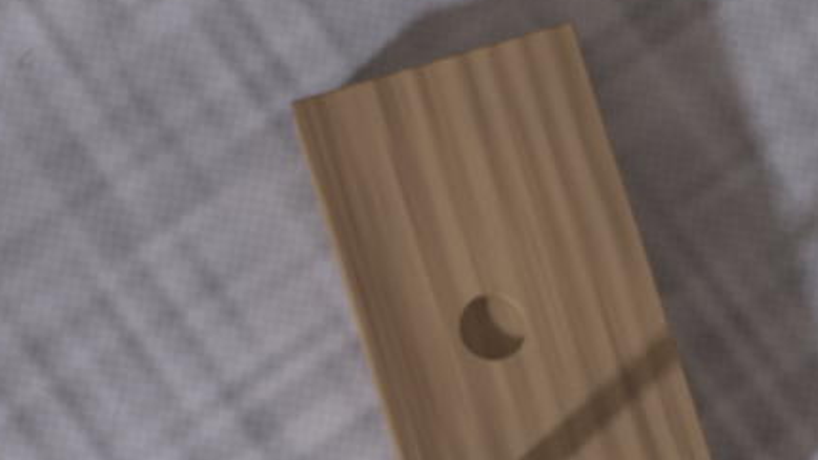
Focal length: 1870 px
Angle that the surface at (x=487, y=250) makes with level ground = 0 deg
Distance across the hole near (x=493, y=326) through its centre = 0.011 m
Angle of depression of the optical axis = 78 deg
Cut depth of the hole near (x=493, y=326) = 0.003 m
